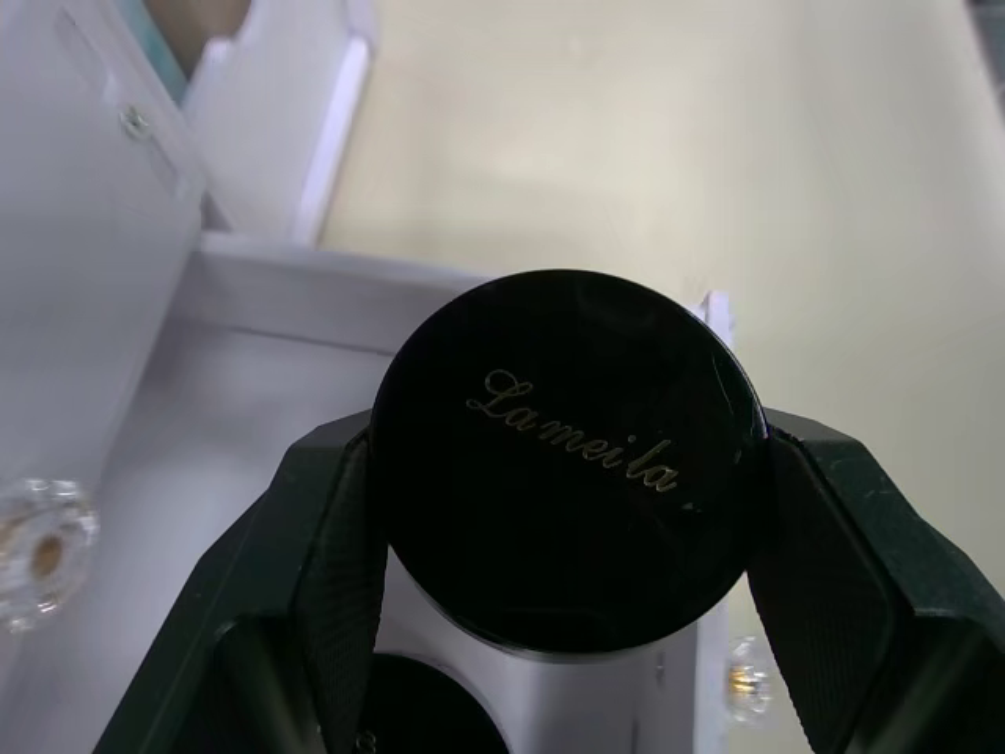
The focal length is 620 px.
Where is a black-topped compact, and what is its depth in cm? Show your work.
Position in the image: (570, 432)
Edge pixels: (373, 457), (765, 467)
Span in the image = √((765 − 373)² + (467 − 457)²) = 392 px
Real span ≈ 5.0 cm
Distance = focal length × real span ÷ span in the image = 620 × 5.0 ÷ 392 = 7.9 cm
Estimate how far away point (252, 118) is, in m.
0.149
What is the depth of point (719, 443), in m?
0.078
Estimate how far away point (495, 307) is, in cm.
8.4
